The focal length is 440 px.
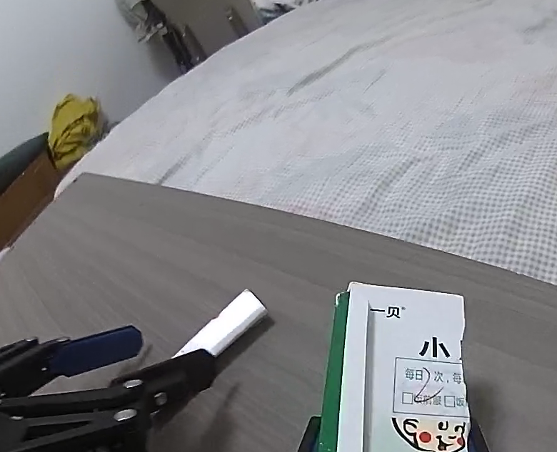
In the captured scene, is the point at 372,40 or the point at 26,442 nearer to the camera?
the point at 26,442

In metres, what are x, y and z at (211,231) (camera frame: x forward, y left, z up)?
(0.318, 0.049, -0.003)

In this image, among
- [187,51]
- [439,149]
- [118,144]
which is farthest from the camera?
[187,51]

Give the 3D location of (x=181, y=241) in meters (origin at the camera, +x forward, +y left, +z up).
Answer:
(0.327, 0.074, -0.009)

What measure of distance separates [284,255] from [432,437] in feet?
0.586

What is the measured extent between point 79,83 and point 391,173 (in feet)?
5.767

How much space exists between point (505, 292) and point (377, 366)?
105mm

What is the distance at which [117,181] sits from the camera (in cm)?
50.3

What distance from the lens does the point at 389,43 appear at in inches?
31.21

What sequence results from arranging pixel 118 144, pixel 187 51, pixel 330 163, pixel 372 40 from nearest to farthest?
pixel 330 163 < pixel 372 40 < pixel 118 144 < pixel 187 51

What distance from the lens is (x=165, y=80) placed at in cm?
199.7

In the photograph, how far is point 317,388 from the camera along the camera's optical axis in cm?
18.3

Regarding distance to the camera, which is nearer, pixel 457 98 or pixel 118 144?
pixel 457 98

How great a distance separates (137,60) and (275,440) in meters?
2.046

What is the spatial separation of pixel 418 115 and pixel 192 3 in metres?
1.300

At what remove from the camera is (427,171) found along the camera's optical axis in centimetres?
43.8

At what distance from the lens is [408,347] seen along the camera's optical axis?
11.0 centimetres

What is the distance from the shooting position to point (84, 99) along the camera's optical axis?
176.5 centimetres

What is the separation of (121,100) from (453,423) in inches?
81.89

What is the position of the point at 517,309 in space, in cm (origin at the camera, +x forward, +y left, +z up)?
(16.9, -10.4, -3.4)

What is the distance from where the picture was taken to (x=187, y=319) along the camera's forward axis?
0.257 metres

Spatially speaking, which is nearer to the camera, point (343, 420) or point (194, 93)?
point (343, 420)

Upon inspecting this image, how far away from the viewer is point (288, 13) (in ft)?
4.577
